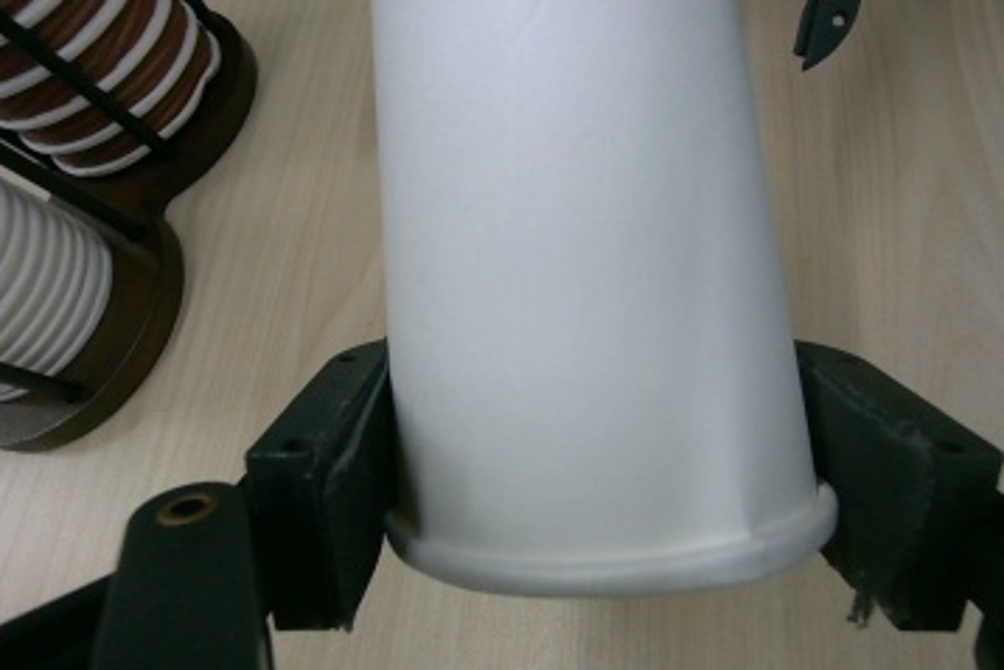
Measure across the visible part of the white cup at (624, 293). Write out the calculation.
Actual span ≈ 5.2 cm
Opposite edges: (387, 300), (782, 289)
Span in the image = sqrt((782 - 387)^2 + (300 - 289)^2) = 395 px
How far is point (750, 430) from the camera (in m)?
0.071
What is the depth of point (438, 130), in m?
0.075
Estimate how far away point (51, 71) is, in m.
0.203
